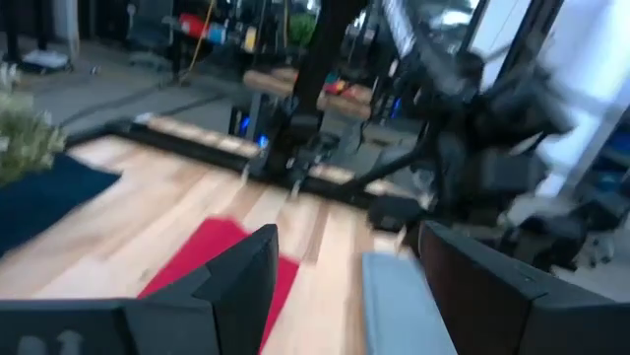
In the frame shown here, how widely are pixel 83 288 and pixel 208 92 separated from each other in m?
4.277

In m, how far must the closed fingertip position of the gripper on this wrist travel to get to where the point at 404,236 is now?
0.218

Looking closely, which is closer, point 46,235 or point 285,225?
point 46,235

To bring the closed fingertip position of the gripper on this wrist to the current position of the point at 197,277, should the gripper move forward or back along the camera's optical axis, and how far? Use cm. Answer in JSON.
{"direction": "back", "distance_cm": 4.2}

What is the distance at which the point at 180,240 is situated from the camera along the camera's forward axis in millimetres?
437

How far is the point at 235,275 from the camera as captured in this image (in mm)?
68

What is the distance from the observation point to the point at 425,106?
1.149 ft

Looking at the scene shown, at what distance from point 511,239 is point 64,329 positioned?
0.357m

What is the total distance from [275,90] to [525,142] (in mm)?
1654

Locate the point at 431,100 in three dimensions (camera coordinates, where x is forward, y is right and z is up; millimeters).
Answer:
(344, 123, 87)

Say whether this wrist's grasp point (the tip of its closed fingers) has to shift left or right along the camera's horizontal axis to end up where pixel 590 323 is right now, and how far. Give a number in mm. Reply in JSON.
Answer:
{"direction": "right", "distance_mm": 30}

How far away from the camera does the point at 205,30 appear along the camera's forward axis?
151.45 inches

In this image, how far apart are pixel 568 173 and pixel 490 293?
482.3 cm

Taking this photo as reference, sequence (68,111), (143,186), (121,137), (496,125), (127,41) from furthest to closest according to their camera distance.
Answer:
(127,41) → (68,111) → (121,137) → (143,186) → (496,125)

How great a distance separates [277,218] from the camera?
553 mm

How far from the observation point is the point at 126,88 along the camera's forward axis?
3.594 metres

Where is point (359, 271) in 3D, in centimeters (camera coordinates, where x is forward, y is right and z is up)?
(47.5, 6.2, -13.6)

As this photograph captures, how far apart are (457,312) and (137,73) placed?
16.705ft

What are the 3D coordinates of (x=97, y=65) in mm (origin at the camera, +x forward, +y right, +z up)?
(4133, -2888, 1504)

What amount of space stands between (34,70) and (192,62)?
1.616 meters

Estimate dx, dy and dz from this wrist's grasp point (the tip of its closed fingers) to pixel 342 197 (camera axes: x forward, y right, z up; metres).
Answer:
(0.549, 0.039, -0.016)

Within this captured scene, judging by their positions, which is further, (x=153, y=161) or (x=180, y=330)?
(x=153, y=161)

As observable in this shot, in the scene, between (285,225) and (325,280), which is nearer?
(325,280)

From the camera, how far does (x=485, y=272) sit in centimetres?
7.0

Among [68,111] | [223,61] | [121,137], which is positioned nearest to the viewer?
[121,137]

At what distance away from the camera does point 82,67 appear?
3.876 m

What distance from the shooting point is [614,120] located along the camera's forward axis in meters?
3.560
